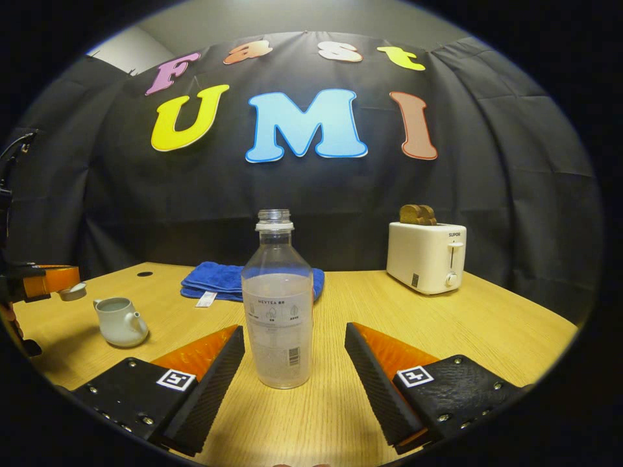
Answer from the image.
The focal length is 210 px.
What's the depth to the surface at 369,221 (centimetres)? 57.2 cm.
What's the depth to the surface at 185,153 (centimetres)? 54.9 cm.
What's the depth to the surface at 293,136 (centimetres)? 54.0 cm.
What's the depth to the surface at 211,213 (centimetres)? 58.1 cm.
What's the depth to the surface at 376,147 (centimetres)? 53.5 cm.
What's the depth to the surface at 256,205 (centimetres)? 57.3 cm.
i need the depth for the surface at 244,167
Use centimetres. 55.6 cm.
